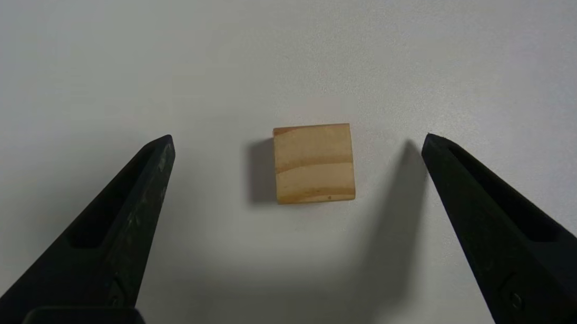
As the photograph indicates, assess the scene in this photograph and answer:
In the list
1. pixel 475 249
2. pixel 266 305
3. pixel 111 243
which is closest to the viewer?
pixel 111 243

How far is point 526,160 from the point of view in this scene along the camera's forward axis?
0.141m

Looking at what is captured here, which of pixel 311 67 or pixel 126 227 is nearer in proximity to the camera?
pixel 126 227

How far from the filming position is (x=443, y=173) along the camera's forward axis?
111 millimetres

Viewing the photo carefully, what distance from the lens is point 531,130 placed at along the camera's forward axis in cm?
14.1

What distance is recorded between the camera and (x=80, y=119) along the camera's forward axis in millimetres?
139

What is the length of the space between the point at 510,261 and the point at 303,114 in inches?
3.36

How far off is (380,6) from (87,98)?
0.131m

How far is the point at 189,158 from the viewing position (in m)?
0.139

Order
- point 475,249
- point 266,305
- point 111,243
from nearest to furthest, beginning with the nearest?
point 111,243, point 475,249, point 266,305

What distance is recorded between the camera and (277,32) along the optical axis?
0.465ft

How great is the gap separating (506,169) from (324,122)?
0.246 feet

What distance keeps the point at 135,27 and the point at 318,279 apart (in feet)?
0.431

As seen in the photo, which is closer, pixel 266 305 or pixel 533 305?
pixel 533 305

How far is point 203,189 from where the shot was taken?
0.139 metres

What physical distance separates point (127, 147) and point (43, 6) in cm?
7.5

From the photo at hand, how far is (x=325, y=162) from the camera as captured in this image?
0.114 m

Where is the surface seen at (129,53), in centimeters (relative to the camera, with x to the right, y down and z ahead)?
(-6.8, -4.7, 14.1)

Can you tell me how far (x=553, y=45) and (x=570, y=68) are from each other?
0.038 ft

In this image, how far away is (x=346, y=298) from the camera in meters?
0.138

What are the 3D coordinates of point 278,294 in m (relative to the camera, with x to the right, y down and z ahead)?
(-0.004, 0.053, 0.137)

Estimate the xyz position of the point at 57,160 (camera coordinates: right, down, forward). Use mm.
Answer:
(-99, -1, 139)

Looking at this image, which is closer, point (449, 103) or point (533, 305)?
point (533, 305)
